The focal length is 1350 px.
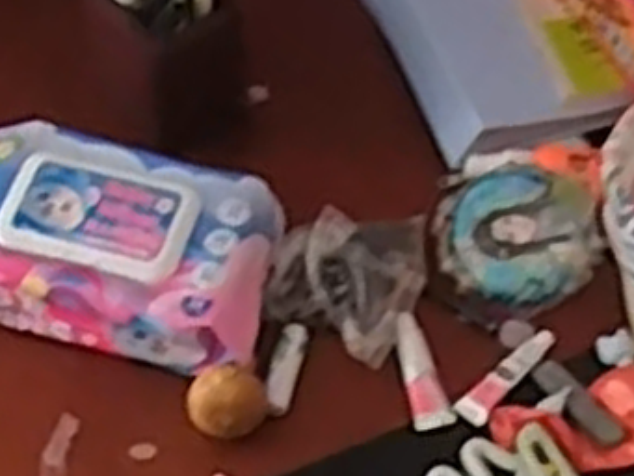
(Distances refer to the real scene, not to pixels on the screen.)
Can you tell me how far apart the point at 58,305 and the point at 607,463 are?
285 millimetres

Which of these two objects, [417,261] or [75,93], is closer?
[417,261]

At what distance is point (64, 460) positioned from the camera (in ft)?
2.197

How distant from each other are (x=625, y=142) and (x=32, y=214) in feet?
0.977

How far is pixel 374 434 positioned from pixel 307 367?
0.161ft

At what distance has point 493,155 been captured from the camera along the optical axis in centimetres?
76.7

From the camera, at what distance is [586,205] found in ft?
2.400

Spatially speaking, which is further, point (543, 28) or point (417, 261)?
point (543, 28)

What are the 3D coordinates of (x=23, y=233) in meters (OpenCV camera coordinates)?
(-0.146, -0.002, 0.681)

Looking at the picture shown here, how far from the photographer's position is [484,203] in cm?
73.8

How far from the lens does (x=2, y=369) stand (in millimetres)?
704

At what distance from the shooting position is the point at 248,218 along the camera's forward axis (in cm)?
69.7

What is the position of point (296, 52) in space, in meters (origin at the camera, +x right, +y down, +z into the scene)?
(-0.013, -0.121, 0.886)

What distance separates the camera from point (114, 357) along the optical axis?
702 millimetres

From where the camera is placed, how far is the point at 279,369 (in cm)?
69.4

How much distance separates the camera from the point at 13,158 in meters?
0.711

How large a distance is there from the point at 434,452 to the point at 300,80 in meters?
0.301

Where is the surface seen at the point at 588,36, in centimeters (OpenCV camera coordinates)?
(16.1, -11.9, 79.2)

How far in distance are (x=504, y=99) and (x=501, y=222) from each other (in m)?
0.088

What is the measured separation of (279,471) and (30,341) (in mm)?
147
